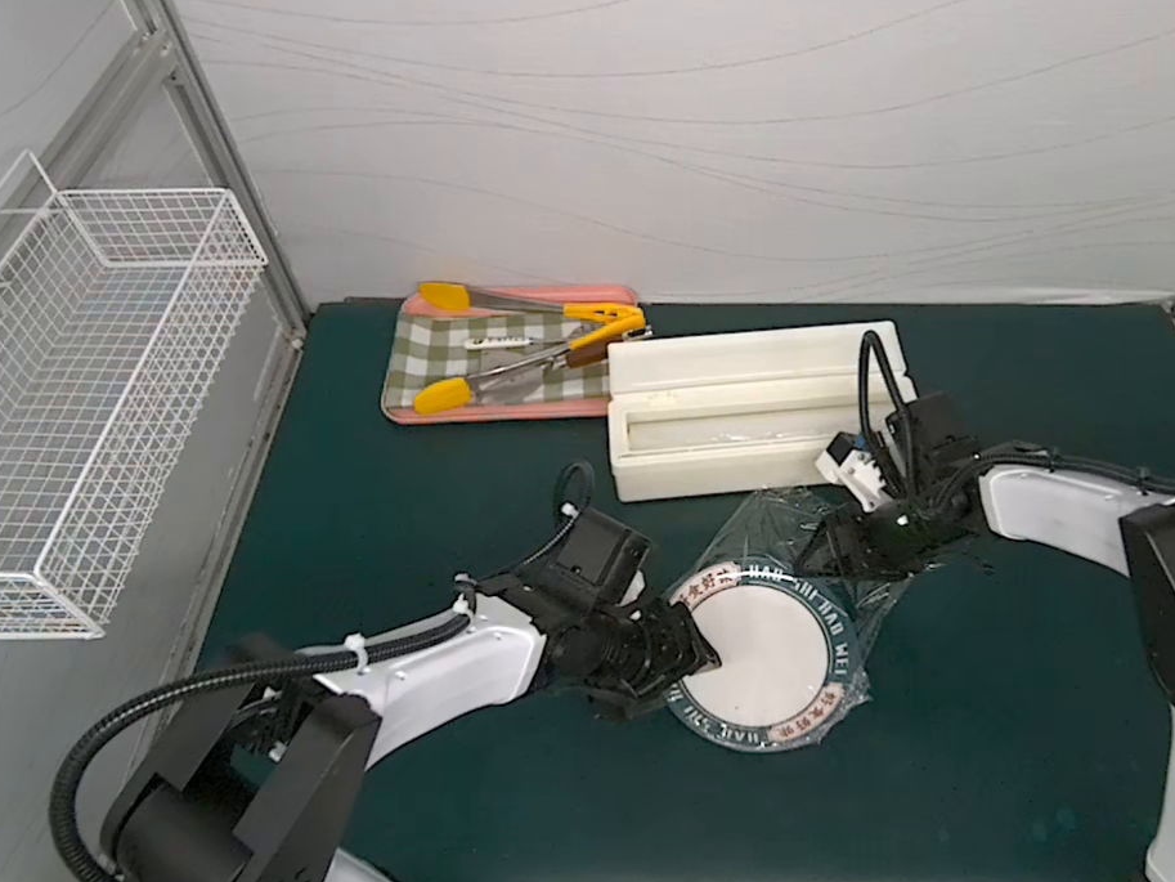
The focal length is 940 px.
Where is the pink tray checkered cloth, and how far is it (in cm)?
(503, 357), 117.3 cm
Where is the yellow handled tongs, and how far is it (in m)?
(588, 331), 1.167 m
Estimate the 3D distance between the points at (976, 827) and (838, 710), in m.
0.152
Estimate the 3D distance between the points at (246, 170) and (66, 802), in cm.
83.2
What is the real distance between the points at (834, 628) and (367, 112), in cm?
74.6
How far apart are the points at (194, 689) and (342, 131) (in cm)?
75.7
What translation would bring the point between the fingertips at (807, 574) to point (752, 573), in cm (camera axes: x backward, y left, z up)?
-0.8, 5.6, 0.0
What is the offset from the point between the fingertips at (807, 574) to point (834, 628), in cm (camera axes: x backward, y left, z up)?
3.0, -2.4, -4.8
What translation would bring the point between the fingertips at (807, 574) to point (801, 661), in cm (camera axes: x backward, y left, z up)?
5.0, 1.1, -7.4
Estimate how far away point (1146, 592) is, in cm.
55.3
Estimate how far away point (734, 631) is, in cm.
91.7
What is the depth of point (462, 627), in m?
0.580
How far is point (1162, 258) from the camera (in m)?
1.211
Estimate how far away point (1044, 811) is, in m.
0.834
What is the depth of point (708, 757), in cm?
85.8
